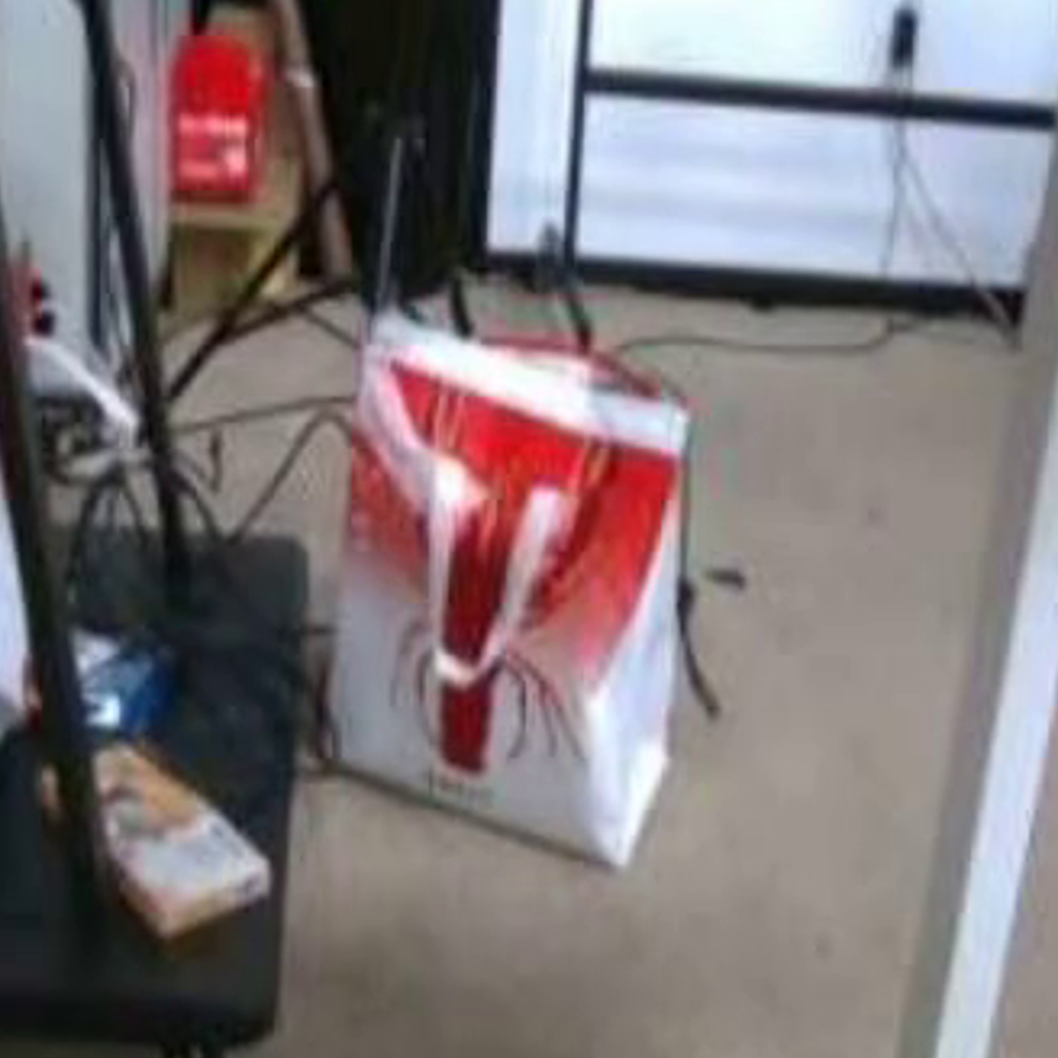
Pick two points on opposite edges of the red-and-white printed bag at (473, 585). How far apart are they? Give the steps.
True span ≈ 30.6 cm
Edge pixels: (335, 573), (682, 604)
Span in pixels = √((682 - 335)² + (604 - 573)²) = 348 px
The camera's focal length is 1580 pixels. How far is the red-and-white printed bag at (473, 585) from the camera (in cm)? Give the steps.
Distance = focal length × true span / span in pixels = 1580 × 30.6 / 348 = 138.9 cm
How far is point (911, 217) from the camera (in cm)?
299.4
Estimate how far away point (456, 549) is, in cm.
133.7
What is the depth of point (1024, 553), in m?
0.777
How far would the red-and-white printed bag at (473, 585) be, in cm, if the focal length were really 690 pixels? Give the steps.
Distance = focal length × true span / span in pixels = 690 × 30.6 / 348 = 60.7 cm
